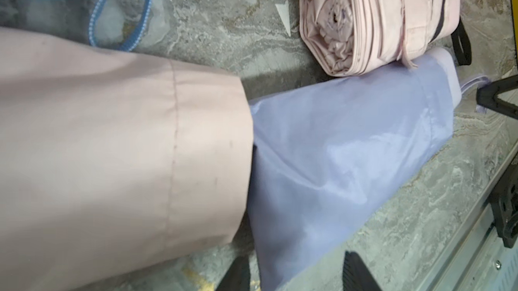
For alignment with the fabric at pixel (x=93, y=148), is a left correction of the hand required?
Yes

